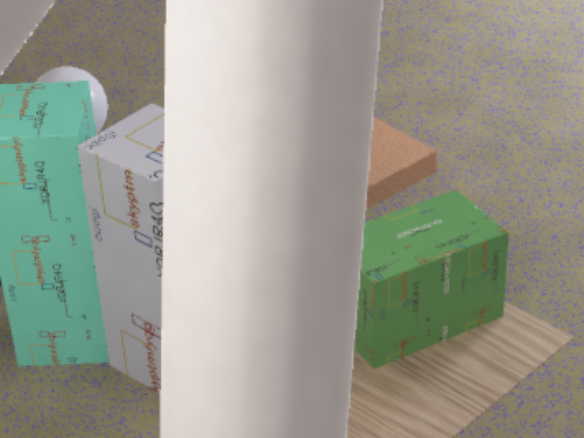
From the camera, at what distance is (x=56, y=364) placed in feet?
3.255

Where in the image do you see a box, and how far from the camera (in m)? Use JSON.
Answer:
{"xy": [428, 277], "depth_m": 0.954}

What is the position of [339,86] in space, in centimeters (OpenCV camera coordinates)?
(1.6, -4.5, 46.7)

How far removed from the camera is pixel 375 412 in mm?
938

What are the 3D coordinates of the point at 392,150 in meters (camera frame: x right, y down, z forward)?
(0.086, -0.058, 1.171)

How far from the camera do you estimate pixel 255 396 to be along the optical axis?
510mm

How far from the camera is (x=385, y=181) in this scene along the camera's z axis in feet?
3.741

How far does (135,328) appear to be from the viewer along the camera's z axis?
3.084 ft

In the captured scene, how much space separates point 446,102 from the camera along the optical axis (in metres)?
1.278

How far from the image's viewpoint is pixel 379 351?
967mm

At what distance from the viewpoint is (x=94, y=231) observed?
916 mm
